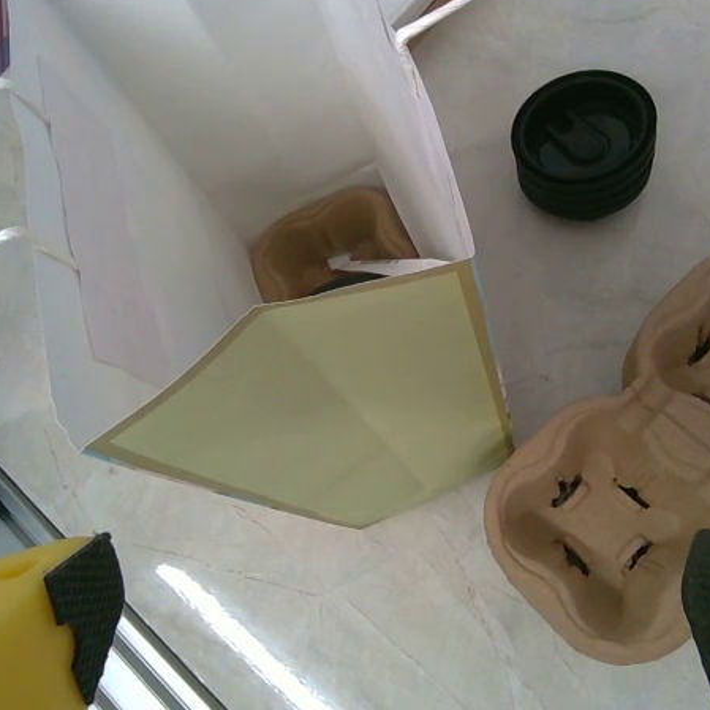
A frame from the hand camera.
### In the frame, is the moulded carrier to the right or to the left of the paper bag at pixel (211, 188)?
Right.

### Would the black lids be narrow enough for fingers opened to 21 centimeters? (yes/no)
Yes.

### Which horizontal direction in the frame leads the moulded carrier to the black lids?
Right.

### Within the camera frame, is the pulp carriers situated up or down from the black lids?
Down.

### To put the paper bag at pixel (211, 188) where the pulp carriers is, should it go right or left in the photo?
Right.

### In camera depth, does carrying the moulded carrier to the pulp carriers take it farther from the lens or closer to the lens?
Closer.

